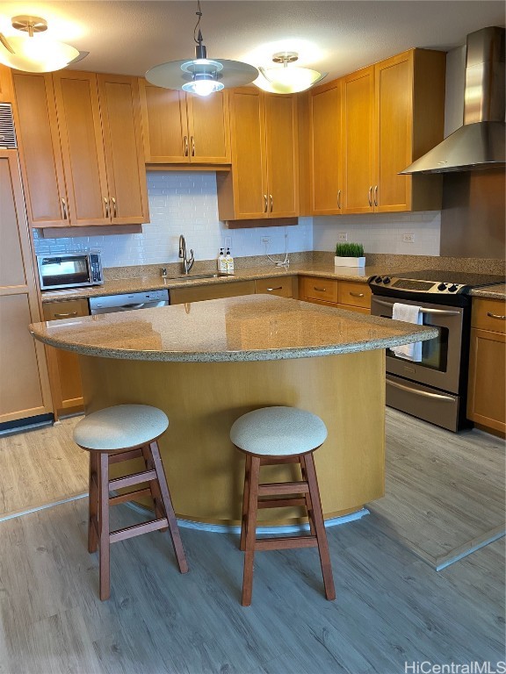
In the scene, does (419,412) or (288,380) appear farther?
(419,412)

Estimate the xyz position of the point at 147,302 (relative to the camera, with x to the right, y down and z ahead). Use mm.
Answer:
(-816, -267, 3869)

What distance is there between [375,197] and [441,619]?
3085 millimetres

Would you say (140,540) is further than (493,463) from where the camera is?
No

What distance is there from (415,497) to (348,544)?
1.79 ft

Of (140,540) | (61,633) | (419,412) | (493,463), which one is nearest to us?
(61,633)

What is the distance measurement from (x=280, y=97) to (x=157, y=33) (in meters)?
1.69

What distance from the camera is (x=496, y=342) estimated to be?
296 cm

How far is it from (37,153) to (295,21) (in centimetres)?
198

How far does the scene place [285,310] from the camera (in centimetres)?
240

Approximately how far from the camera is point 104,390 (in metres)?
2.32

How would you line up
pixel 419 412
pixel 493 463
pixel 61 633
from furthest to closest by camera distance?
pixel 419 412 → pixel 493 463 → pixel 61 633

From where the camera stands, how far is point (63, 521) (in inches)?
97.3

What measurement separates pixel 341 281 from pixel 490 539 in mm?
2348

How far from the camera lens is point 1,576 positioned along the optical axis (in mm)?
2102

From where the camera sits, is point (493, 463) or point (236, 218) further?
point (236, 218)

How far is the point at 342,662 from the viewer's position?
5.24ft

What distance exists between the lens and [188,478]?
2.21 m

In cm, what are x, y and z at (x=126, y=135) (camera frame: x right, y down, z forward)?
(-98, -156, 388)

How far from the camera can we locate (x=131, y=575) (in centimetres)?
204

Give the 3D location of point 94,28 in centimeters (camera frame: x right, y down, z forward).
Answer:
(-91, -177, 288)

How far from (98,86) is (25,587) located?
3361mm

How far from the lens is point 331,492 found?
2209mm
